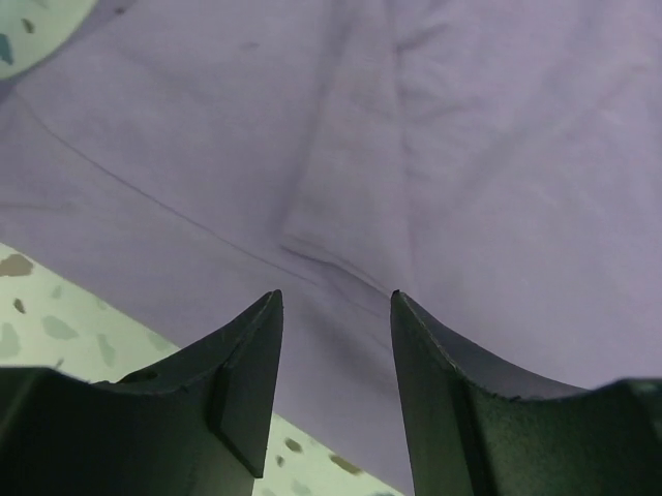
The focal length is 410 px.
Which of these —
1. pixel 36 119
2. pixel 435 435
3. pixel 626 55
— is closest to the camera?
pixel 435 435

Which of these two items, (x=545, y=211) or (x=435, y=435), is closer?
(x=435, y=435)

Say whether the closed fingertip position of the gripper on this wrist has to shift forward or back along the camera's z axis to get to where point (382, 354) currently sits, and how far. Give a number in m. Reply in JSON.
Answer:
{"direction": "forward", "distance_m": 0.066}

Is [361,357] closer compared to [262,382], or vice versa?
[262,382]

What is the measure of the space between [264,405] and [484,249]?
139 millimetres

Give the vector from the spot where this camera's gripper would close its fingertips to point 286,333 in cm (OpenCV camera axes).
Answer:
(-2.7, 2.4, 6.7)

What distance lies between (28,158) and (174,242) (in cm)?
8.9

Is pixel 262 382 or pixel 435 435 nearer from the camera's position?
pixel 435 435

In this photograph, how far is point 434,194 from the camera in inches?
8.00

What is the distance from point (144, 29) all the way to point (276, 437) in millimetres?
223

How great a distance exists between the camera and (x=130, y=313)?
0.22 meters

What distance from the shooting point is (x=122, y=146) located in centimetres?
20.8

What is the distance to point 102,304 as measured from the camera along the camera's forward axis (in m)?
0.22

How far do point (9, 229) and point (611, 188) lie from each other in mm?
314

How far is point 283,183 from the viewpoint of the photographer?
0.679ft

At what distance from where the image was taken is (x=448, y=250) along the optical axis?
0.21 metres

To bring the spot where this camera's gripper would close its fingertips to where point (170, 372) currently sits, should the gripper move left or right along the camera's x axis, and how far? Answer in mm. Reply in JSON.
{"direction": "left", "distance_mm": 30}

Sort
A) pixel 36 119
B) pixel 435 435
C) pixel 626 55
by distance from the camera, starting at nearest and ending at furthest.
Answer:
pixel 435 435 < pixel 626 55 < pixel 36 119

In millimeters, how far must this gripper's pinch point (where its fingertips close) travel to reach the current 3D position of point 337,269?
62

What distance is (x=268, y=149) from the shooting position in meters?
0.20

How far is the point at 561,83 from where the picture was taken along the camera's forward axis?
0.632 ft

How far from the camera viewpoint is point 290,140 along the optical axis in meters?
0.20

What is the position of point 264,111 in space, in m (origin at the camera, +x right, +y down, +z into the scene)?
(-0.038, -0.072, 0.203)

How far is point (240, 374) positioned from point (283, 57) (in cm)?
16.5

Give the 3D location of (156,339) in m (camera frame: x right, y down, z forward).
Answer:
(-0.100, 0.047, 0.222)

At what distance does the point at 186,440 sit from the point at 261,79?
182 millimetres

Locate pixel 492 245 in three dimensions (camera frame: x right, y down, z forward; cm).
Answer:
(7.7, -0.5, 20.5)
